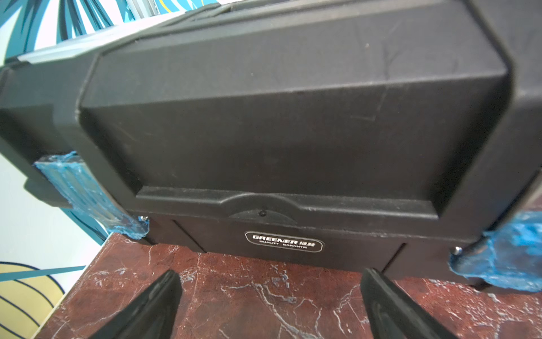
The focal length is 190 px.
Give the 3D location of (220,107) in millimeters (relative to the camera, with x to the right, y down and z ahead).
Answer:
(-21, -24, 78)

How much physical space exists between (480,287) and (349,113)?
19.2 cm

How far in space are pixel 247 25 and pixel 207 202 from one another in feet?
0.287

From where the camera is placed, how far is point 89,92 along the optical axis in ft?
0.303

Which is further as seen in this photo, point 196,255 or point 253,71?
point 196,255

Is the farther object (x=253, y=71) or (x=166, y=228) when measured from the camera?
(x=166, y=228)

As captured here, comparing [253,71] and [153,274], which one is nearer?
[253,71]

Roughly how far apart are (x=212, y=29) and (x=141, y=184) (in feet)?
0.319

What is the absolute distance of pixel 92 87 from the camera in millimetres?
92

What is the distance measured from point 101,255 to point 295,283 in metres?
0.235

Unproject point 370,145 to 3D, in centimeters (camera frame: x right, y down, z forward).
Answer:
(3.9, -0.9, 7.5)

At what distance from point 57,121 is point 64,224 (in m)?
0.244

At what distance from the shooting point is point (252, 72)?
0.074m

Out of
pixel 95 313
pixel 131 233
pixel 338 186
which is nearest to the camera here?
pixel 338 186

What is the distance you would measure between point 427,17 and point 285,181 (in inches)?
3.05

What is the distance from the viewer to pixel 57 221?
24.3 centimetres

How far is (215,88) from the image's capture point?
76 mm

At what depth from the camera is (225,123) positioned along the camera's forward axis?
82 mm

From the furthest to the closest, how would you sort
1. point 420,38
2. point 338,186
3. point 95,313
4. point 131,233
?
point 95,313 → point 131,233 → point 338,186 → point 420,38

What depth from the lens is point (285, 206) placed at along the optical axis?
103mm

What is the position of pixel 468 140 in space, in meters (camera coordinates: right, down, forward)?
(0.068, -0.009, 0.065)

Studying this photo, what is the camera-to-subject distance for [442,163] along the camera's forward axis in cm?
7.3

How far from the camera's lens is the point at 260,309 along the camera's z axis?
0.167 m
